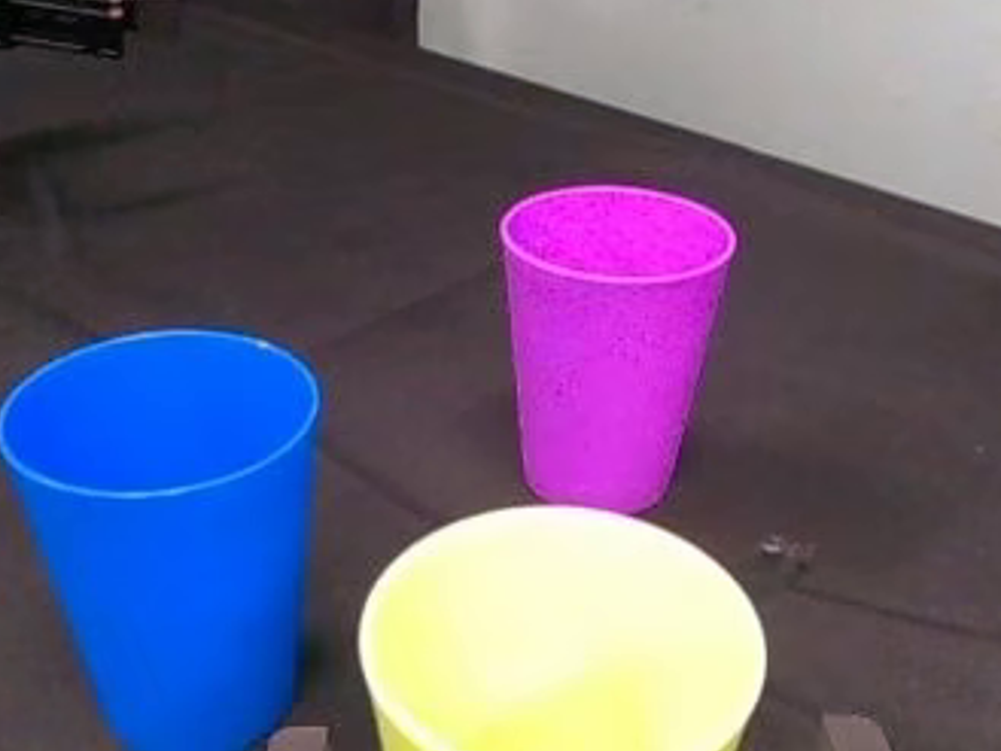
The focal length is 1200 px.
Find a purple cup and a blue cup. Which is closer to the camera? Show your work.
Purple cup: pixel (619, 424), depth ≈ 32.5 cm
Blue cup: pixel (159, 451), depth ≈ 28.0 cm
Comparison: 28.0 < 32.5
Answer: blue cup
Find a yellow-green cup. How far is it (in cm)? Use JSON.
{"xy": [564, 658], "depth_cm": 22.4}
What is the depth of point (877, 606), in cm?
31.9
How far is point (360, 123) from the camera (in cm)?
63.5
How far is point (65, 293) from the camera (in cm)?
45.9
